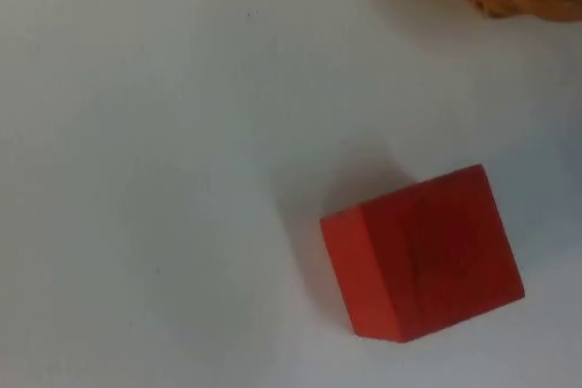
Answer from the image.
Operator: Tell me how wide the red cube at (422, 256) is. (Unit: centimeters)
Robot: about 6.5 cm
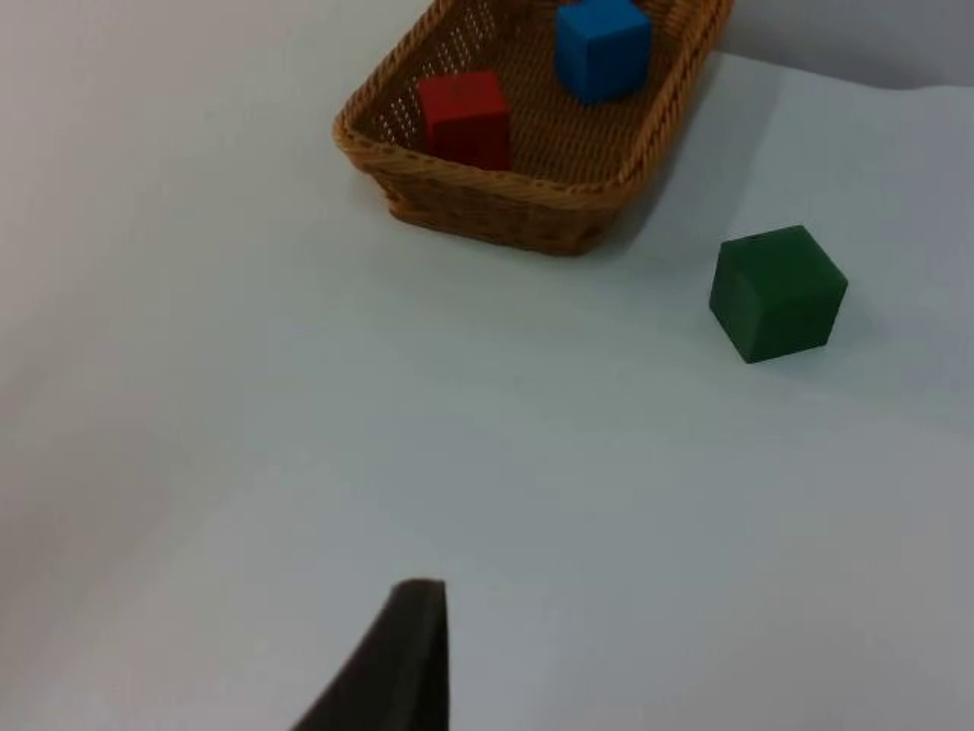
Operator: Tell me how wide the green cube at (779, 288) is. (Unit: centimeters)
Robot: about 7.3 cm
